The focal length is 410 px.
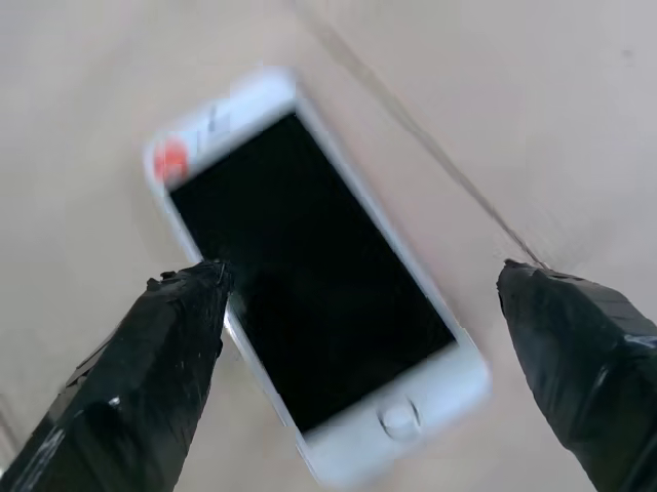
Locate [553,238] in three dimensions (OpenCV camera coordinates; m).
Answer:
(0.069, -0.002, 0.121)

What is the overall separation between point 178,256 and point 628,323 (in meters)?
0.117

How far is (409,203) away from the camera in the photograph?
5.06 inches

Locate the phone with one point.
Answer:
(309, 297)

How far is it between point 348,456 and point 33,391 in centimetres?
10.7

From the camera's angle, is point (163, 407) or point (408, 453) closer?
point (163, 407)

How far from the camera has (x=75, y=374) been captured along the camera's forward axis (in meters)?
0.063

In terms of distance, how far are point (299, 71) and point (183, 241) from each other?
0.071 metres

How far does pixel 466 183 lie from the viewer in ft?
0.422

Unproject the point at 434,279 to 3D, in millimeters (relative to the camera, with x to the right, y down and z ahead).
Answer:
(32, 10, 118)

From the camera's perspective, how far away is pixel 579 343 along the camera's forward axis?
0.067 m

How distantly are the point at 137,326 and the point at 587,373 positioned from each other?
0.243ft

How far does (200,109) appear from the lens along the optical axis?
0.452ft

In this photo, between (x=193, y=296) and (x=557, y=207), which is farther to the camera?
(x=557, y=207)

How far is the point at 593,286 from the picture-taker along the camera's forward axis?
2.88 inches

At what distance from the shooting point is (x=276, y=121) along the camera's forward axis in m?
0.131

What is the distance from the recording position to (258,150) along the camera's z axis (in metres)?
0.129

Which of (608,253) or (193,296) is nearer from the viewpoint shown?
(193,296)
